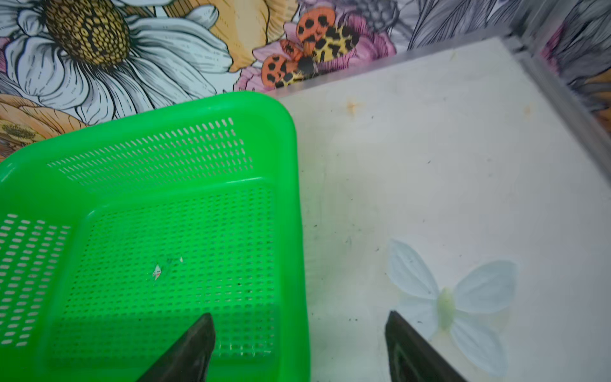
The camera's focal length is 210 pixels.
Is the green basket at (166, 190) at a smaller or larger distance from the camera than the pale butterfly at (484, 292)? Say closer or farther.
Farther.
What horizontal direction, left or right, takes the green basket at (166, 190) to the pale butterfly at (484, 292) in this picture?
Right.
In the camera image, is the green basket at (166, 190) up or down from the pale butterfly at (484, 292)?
Up.
